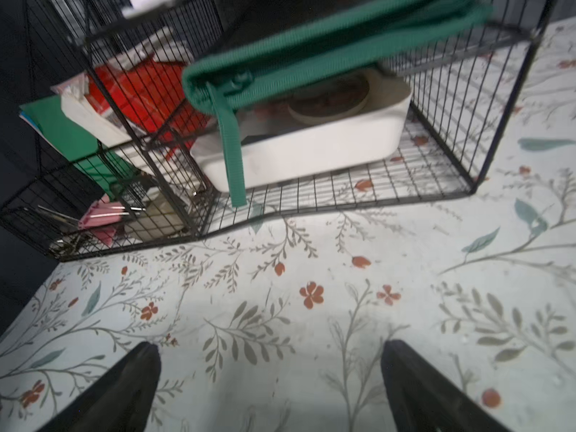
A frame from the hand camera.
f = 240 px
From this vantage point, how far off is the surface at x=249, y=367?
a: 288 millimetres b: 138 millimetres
b
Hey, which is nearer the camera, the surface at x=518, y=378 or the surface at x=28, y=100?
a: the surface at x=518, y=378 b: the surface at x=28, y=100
a
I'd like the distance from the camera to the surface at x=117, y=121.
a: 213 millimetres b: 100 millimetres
a
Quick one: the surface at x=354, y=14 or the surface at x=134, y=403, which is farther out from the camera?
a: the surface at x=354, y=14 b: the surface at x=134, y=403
a
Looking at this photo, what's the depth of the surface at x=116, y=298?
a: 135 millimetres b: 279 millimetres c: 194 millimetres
c
